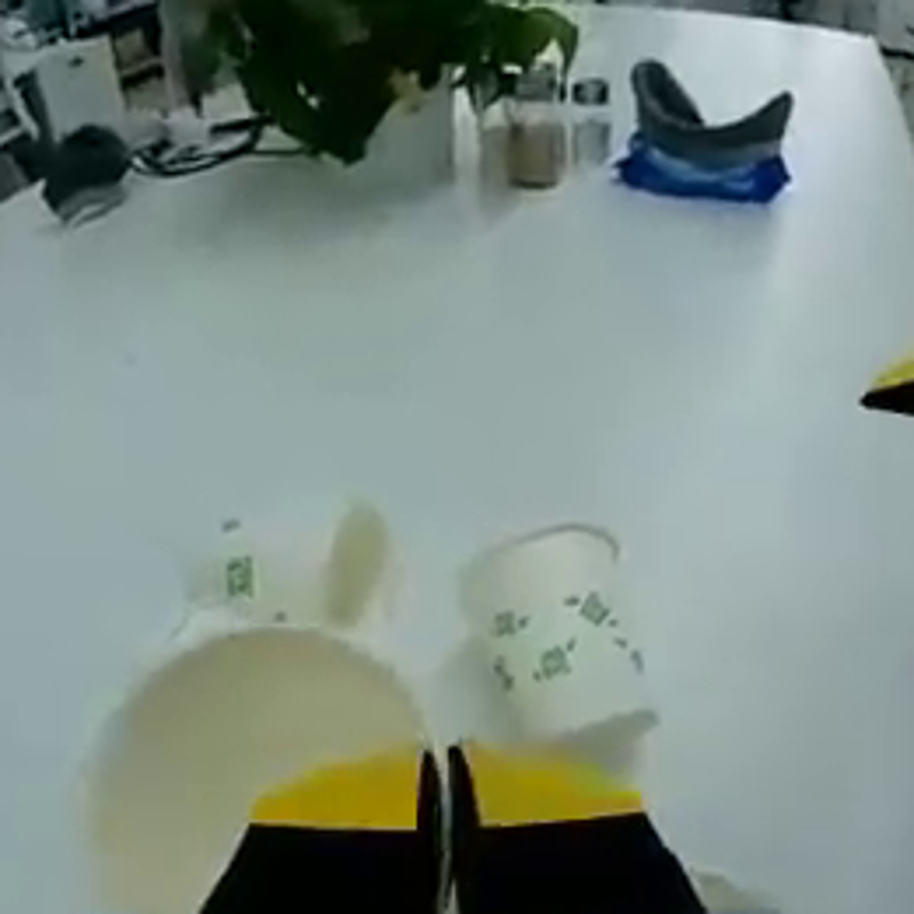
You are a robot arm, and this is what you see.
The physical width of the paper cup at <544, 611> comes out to 57 mm.
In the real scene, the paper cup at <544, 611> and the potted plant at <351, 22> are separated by 538 mm, point to point.
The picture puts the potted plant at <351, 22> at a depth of 598 mm.
